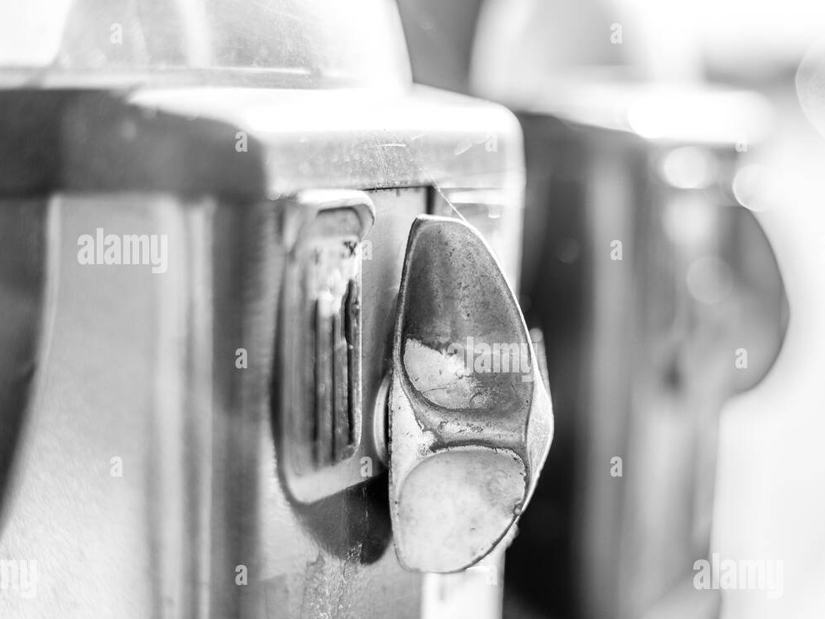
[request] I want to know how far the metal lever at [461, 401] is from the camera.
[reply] 33.1 centimeters
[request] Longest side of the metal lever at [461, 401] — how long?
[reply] 6.2 centimeters
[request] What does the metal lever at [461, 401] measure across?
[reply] 2.9 centimeters
